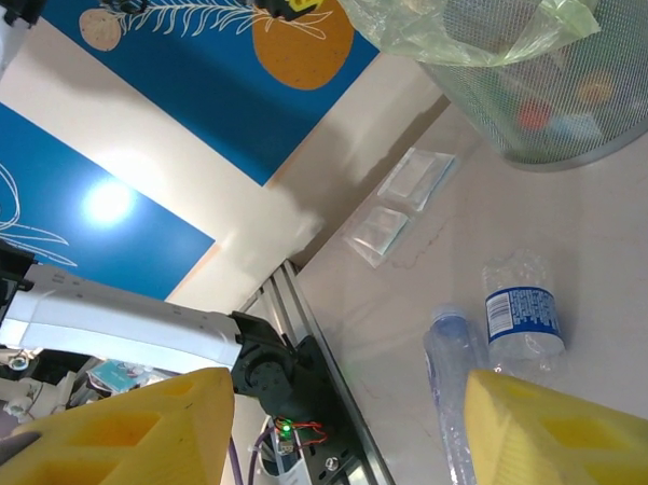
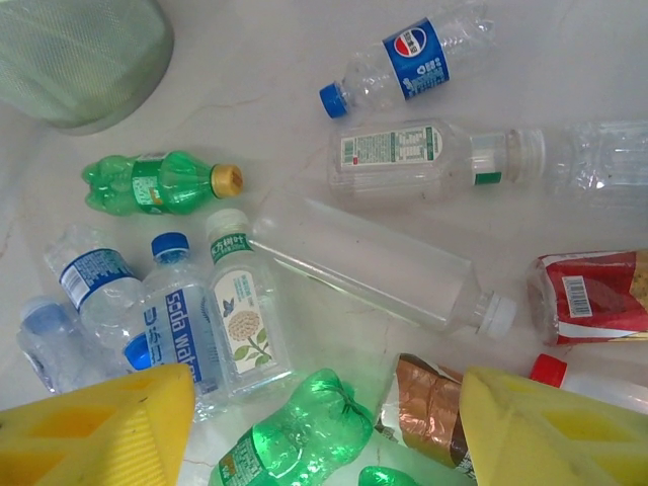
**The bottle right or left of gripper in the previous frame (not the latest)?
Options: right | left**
right

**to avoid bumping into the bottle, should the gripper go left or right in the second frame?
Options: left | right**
right

